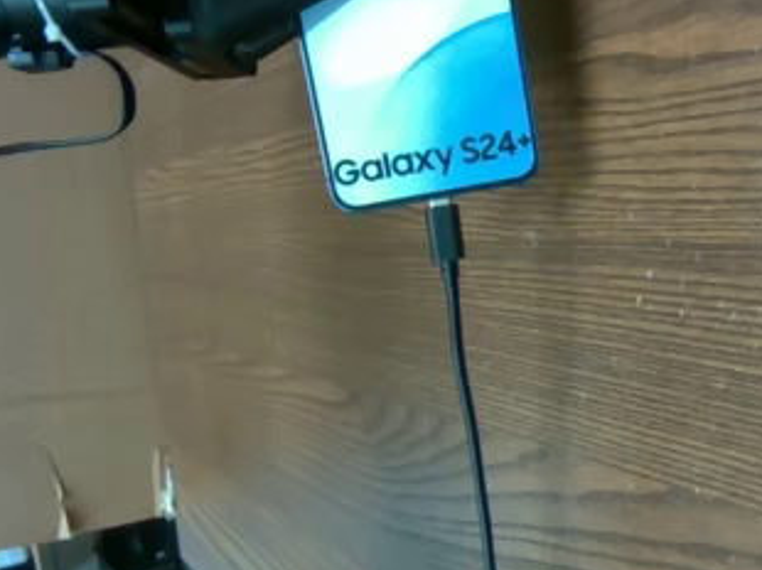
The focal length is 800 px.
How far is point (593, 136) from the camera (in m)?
0.30
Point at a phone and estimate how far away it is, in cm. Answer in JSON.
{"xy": [414, 65], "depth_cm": 27.3}
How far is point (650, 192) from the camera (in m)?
0.28
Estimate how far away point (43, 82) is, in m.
0.77
